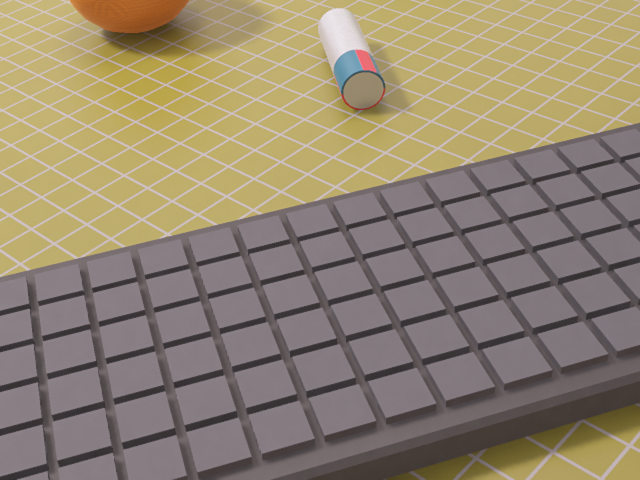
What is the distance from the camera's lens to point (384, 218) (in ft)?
1.228

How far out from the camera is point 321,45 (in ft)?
1.728

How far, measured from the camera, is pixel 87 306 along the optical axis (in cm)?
35.0

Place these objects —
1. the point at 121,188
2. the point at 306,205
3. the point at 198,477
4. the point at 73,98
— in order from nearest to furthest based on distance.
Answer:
1. the point at 198,477
2. the point at 306,205
3. the point at 121,188
4. the point at 73,98

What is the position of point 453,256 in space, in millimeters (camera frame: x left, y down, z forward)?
(-47, 6, 351)

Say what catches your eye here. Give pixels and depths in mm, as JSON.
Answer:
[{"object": "battery", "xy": [351, 60], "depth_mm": 466}]

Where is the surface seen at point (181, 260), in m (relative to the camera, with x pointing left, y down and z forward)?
(0.050, 0.007, 0.361)

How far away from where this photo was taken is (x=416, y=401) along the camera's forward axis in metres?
0.298

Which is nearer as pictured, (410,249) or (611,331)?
(611,331)

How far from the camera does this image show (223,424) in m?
0.297

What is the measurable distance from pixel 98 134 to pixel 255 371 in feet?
0.659

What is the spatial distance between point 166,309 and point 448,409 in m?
0.106

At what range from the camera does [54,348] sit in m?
0.329

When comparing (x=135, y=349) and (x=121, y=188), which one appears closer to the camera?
(x=135, y=349)

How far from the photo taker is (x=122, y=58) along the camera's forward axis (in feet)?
1.748

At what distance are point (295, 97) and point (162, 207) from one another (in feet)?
0.334

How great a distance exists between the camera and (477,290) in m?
0.336

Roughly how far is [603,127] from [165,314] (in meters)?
0.219
